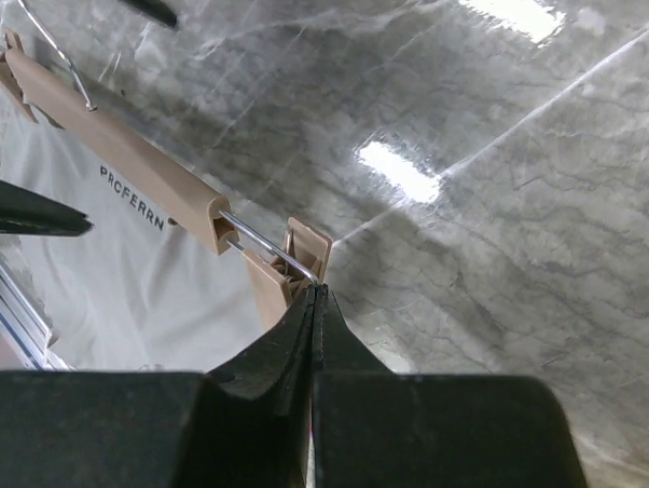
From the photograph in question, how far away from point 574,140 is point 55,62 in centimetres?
30.3

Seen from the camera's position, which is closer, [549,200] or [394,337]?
[549,200]

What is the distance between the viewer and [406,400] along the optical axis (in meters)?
0.032

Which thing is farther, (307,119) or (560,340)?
(307,119)

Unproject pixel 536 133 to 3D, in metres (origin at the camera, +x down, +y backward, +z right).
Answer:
(-0.035, -0.133, 0.068)

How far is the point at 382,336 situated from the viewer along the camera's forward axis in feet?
0.616

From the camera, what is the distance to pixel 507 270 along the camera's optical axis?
0.491ft

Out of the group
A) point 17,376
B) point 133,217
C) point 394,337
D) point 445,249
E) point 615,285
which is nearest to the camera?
point 17,376

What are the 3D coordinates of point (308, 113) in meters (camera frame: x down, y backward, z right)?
(-0.055, -0.179, -0.007)

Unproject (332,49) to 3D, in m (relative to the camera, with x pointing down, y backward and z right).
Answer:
(-0.076, -0.165, 0.003)

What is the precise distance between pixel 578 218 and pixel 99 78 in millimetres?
263

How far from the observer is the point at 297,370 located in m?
0.082

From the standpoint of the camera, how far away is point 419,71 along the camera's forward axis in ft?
0.488

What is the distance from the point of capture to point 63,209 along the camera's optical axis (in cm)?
14.4

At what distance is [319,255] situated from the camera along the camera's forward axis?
0.497ft

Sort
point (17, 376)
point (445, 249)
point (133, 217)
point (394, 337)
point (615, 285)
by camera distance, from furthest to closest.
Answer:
point (133, 217) > point (394, 337) > point (445, 249) > point (615, 285) > point (17, 376)

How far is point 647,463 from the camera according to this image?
0.460 feet

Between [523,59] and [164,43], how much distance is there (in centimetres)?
17.2

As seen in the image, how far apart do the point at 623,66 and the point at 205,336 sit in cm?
23.6

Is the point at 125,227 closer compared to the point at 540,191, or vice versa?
the point at 540,191

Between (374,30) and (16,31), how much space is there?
0.275m

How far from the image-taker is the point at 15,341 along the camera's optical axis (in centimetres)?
45.4

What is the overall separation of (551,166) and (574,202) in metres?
0.013
